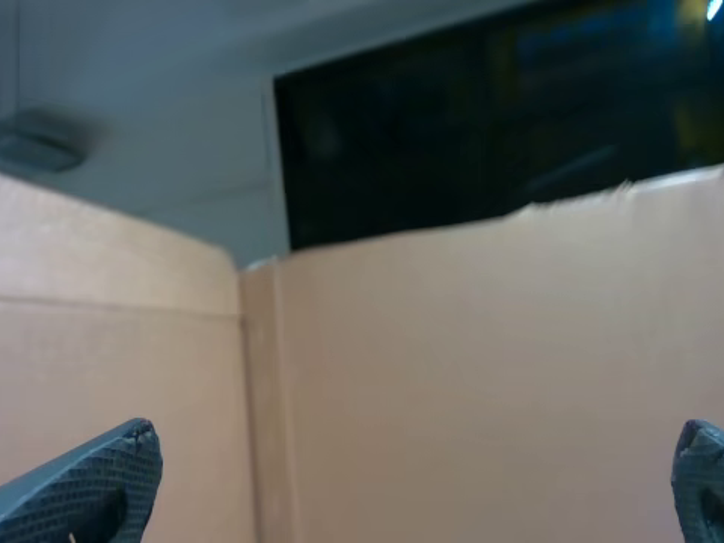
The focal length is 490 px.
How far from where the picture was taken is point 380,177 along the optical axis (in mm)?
2637

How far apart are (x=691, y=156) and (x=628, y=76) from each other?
0.48 m

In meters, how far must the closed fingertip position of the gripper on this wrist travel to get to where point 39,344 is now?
0.67

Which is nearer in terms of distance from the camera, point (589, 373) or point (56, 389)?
point (56, 389)

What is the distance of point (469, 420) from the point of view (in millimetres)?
814

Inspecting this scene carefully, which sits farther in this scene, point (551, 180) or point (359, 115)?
point (359, 115)

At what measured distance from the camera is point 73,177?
3.28m

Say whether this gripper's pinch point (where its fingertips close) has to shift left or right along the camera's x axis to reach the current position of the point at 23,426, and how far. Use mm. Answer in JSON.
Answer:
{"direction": "left", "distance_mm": 397}

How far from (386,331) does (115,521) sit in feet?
2.66

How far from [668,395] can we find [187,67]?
9.586 ft

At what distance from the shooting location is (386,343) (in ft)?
2.92

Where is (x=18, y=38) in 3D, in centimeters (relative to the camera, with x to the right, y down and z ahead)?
(-182.9, -124.9, 278.9)

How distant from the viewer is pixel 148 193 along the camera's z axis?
10.035 ft

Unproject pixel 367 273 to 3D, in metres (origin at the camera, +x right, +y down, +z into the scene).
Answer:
(0.012, 0.004, 0.917)

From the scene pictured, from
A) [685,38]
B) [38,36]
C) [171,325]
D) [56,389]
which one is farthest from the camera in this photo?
[38,36]

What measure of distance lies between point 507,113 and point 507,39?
0.39 m

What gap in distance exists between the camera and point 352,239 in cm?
267.5

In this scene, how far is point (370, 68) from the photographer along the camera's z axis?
2.70 meters

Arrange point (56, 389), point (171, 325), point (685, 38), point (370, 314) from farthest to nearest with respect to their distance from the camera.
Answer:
1. point (685, 38)
2. point (370, 314)
3. point (171, 325)
4. point (56, 389)

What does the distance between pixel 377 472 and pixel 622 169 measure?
1.97m

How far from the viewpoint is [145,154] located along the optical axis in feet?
10.16

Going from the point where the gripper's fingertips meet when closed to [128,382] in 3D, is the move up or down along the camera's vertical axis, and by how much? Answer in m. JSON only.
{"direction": "down", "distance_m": 0.127}

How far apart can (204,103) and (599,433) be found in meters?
2.87

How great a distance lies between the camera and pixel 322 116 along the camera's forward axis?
109.81 inches

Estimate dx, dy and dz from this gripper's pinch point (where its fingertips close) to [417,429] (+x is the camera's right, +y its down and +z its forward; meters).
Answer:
(0.090, 0.242, 0.756)

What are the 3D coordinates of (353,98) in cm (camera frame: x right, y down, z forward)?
(-4.0, -95.5, 272.6)
